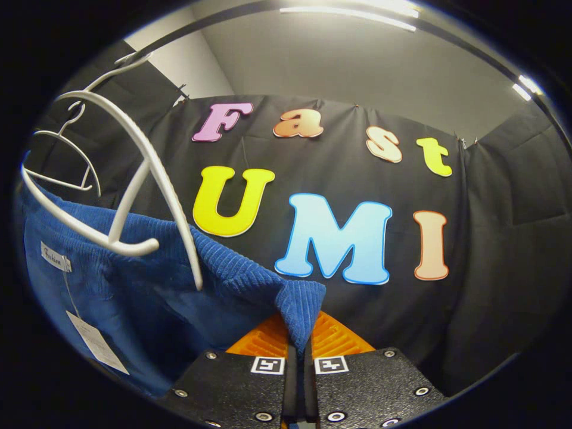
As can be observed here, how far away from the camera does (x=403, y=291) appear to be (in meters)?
0.470

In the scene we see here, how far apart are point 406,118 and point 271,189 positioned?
0.860 meters

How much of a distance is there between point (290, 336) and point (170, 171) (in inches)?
34.92

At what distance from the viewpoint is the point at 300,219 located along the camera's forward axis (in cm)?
59.2

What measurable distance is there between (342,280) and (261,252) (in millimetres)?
258

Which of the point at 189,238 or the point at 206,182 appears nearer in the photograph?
the point at 189,238

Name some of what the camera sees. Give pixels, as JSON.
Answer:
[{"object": "cloth", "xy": [155, 286]}]

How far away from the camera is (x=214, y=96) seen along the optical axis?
35.15 inches

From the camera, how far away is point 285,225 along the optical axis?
1.961ft

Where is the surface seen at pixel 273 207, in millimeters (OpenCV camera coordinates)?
(-42, -28, 624)

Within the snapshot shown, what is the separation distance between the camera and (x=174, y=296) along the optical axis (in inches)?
5.56

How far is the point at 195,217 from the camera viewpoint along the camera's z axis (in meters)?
0.650

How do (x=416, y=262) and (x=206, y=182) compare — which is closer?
(x=416, y=262)

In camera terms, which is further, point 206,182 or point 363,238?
point 206,182

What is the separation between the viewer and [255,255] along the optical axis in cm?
56.7

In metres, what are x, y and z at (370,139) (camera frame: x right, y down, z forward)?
(0.357, -0.370, 0.707)

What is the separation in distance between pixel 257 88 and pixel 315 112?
187.1 cm

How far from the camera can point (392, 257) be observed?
515mm
